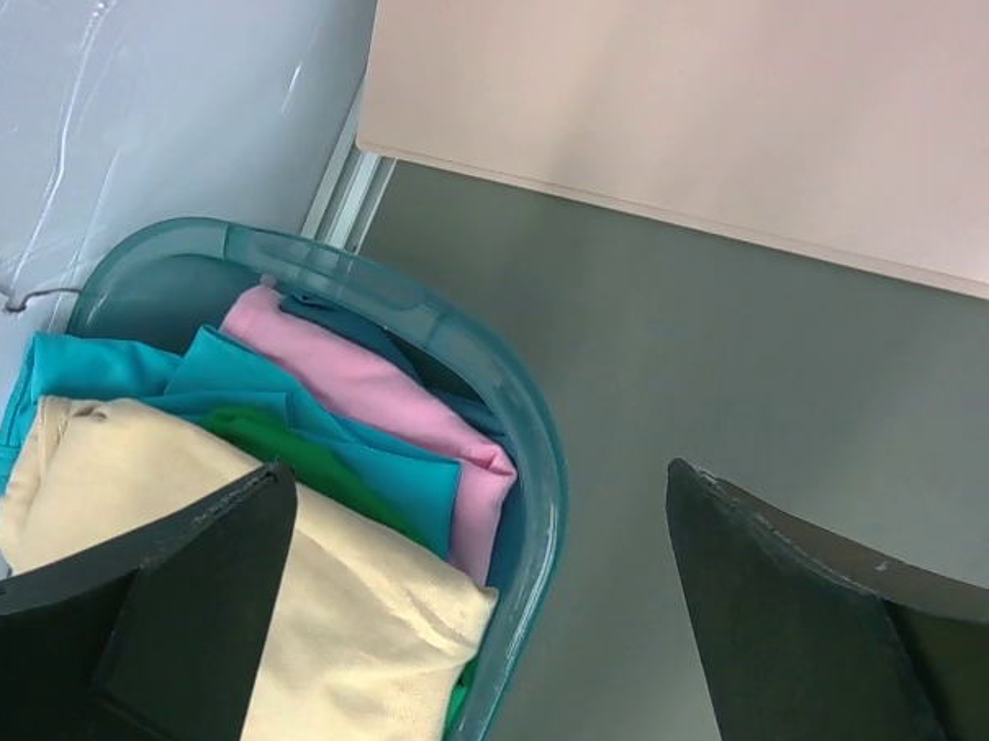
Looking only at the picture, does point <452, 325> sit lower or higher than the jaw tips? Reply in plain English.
Point <452, 325> is higher in the picture.

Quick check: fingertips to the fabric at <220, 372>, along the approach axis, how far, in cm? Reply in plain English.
Roughly 11.7 centimetres.

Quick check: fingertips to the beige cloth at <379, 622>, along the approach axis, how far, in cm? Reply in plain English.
Roughly 0.5 centimetres.

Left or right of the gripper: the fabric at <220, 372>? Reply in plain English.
Should be left.

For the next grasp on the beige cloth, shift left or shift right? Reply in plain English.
Left for the beige cloth.

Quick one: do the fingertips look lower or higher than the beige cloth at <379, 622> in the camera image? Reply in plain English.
The fingertips are higher in the camera image.

